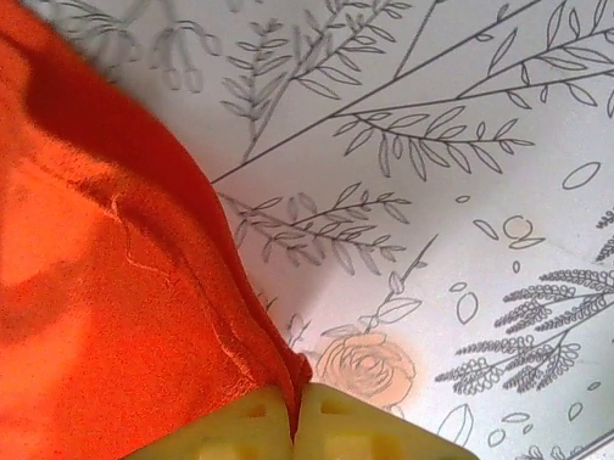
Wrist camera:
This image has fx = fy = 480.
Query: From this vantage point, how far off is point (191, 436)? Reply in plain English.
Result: Roughly 0.071 metres.
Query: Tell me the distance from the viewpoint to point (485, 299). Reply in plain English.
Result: It's roughly 0.117 metres from the lens.
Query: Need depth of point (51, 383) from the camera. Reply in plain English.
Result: The camera is 0.156 metres from point (51, 383).
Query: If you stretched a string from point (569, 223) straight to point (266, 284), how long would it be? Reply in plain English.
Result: Best guess: 0.074 metres.
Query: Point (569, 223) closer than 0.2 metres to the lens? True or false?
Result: true
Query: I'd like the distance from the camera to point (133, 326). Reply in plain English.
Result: Depth: 0.139 metres.
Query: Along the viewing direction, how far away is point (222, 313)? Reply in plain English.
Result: It's roughly 0.126 metres from the lens.
